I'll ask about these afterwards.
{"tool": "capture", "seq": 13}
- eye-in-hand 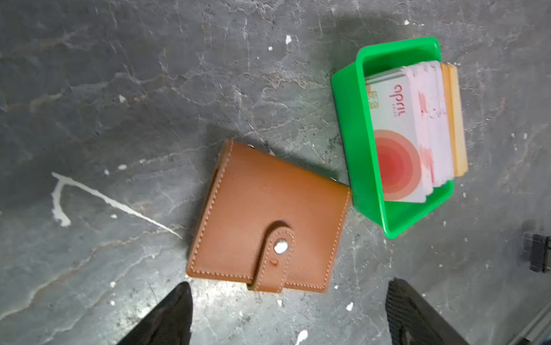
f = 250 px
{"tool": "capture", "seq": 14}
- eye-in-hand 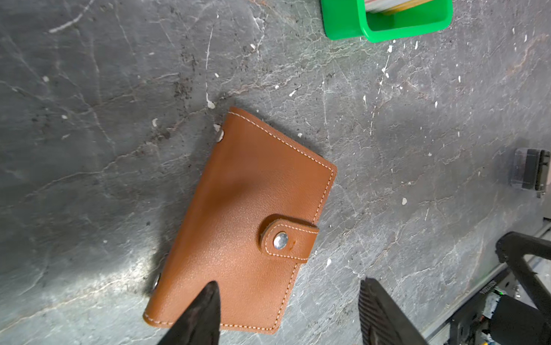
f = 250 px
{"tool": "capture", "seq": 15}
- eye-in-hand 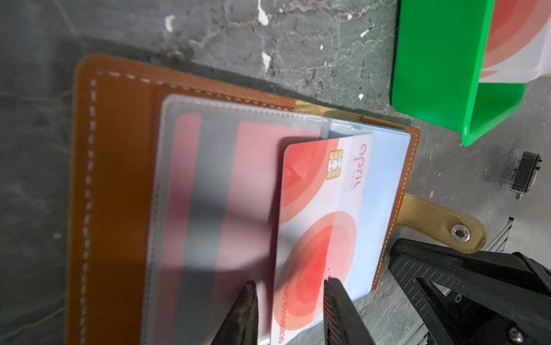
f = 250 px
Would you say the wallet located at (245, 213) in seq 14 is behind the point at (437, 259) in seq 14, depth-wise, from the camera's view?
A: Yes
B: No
B: No
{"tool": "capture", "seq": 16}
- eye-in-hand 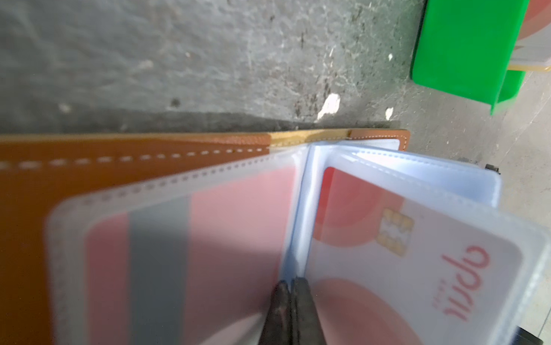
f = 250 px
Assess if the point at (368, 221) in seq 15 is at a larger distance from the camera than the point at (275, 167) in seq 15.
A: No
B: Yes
B: Yes
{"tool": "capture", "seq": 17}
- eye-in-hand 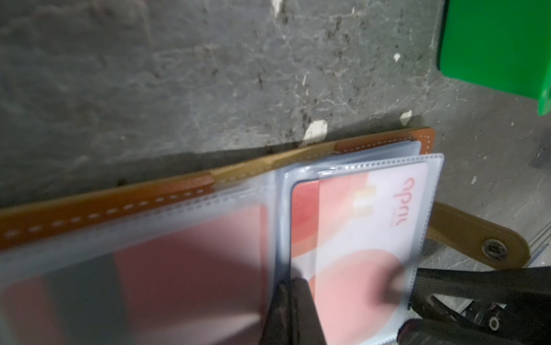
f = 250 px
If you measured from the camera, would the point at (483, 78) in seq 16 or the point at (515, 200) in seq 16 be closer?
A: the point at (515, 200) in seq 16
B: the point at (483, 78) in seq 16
B: the point at (483, 78) in seq 16
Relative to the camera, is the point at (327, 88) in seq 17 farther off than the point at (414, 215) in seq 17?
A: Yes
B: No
B: No
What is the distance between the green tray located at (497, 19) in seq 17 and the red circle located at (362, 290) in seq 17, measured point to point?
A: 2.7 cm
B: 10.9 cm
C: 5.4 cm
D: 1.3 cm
B: 10.9 cm
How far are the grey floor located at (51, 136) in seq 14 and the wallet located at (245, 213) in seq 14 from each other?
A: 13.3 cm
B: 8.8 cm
B: 8.8 cm
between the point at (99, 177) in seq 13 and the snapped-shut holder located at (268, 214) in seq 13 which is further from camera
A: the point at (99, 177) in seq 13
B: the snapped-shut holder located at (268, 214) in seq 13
B: the snapped-shut holder located at (268, 214) in seq 13
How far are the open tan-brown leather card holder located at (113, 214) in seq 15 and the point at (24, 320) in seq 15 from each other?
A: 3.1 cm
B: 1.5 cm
A: 3.1 cm
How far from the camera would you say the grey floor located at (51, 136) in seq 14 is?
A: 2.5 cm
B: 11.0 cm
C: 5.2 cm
B: 11.0 cm
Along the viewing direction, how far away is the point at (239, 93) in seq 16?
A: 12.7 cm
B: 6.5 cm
B: 6.5 cm
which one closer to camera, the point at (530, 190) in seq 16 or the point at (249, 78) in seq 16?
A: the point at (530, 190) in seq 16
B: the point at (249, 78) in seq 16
B: the point at (249, 78) in seq 16
